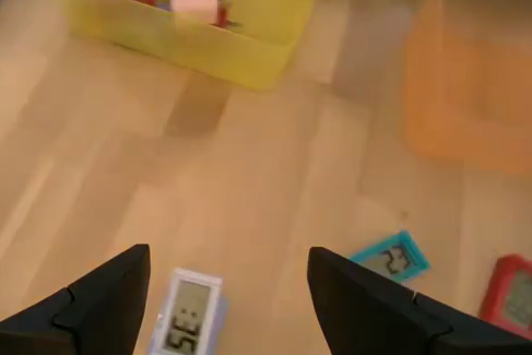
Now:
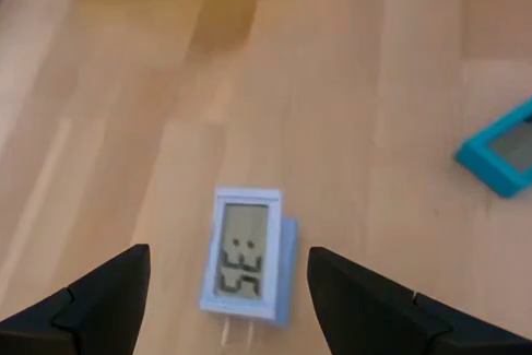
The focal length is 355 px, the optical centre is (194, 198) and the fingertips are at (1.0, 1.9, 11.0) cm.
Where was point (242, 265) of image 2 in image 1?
[186, 329]
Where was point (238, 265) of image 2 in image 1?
[183, 329]
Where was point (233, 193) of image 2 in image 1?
[187, 274]
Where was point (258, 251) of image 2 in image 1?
[198, 320]
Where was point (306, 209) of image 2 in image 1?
[235, 294]
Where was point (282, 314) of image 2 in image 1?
out of view
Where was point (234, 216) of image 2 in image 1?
[185, 291]
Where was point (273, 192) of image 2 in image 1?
[216, 279]
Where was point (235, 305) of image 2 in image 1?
out of view
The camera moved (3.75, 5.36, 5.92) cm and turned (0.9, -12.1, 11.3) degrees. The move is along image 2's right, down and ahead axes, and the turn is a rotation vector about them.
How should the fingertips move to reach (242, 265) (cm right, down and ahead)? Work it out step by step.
In image 1: (186, 329)
Lens distortion: small
Without the rotation = (186, 329) rotated by (-0.9, 12.1, -11.3) degrees = (289, 330)
Parallax in y = 330 - 265 = 65 px
Pixels from centre = 330 - 198 = 132 px
Depth = (focal length × move down - pixels from centre × move ahead) / parallax = (355 × 5.36 - 132 × 5.92) / 65 = (1902.8 - 781.44) / 65 = 1121.36 / 65 = 17.3 cm
Right of the camera = (x - centre x) × depth / focal length = (242 - 194) × 17.3 / 355 = 2.3 cm
Down from the camera = (y - centre y) × depth / focal length = (265 - 198) × 17.3 / 355 = 3.3 cm
Offset = (right, down, depth) - fingertips = (2.3, 3.3, 17.3) - (1.0, 1.9, 11.0) = (1.3, 1.4, 6.3) cm
Between the fingers? no
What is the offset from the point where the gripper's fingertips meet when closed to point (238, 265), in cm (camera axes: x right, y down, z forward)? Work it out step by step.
In image 1: (183, 329)
Lens distortion: small
Without the rotation = (183, 329) rotated by (-0.9, 12.1, -11.3) degrees = (286, 331)
Parallax in y = 331 - 265 = 66 px
Pixels from centre = 331 - 198 = 133 px
Depth = (focal length × move down - pixels from centre × move ahead) / parallax = (355 × 5.36 - 133 × 5.92) / 66 = (1902.8 - 787.36) / 66 = 1115.44 / 66 = 16.9 cm
Right of the camera = (x - centre x) × depth / focal length = (238 - 194) × 16.9 / 355 = 2.1 cm
Down from the camera = (y - centre y) × depth / focal length = (265 - 198) × 16.9 / 355 = 3.2 cm
Offset = (right, down, depth) - fingertips = (2.1, 3.2, 16.9) - (1.0, 1.9, 11.0) = (1.1, 1.3, 5.9) cm
Between the fingers? no
